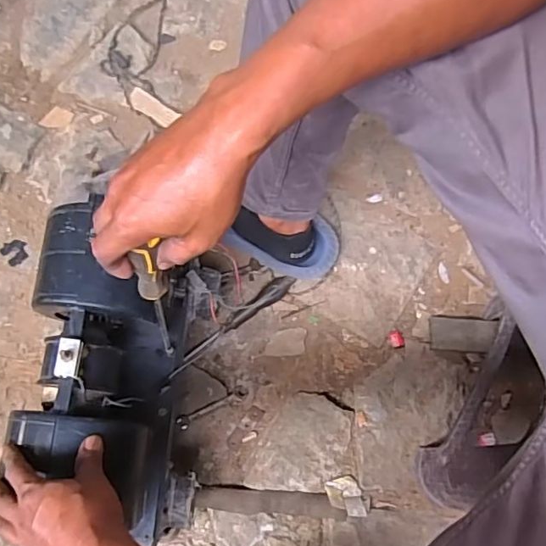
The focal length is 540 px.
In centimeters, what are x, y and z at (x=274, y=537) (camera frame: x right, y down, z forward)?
(0.1, 36.1, 71.1)

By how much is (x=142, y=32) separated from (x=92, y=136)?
0.649 ft

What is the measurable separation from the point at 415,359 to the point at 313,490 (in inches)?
9.30

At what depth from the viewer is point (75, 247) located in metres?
0.520

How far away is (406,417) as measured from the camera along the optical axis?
0.753 m

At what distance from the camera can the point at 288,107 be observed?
334 mm

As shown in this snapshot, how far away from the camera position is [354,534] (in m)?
0.712

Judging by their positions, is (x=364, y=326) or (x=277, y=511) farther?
(x=364, y=326)

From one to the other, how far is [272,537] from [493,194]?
52.9cm

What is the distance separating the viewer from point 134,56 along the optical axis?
0.910 metres

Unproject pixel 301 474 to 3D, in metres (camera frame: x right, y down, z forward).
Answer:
(0.038, 0.280, 0.735)

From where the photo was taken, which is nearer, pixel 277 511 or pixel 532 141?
pixel 532 141

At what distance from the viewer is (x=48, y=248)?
1.739 feet

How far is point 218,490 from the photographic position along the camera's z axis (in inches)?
28.59

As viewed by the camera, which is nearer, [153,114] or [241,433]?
[241,433]

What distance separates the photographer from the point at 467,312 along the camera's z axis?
81.9 cm

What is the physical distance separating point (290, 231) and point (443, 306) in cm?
27.1

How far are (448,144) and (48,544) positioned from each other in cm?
42.5

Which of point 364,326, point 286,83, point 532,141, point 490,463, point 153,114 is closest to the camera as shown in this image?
point 286,83

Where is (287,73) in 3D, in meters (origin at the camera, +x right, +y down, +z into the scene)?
(0.008, -0.114, 0.326)

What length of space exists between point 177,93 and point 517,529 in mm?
788

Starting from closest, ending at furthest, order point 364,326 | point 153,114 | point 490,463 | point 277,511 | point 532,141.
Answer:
1. point 532,141
2. point 490,463
3. point 277,511
4. point 364,326
5. point 153,114

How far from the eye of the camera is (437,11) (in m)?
0.327
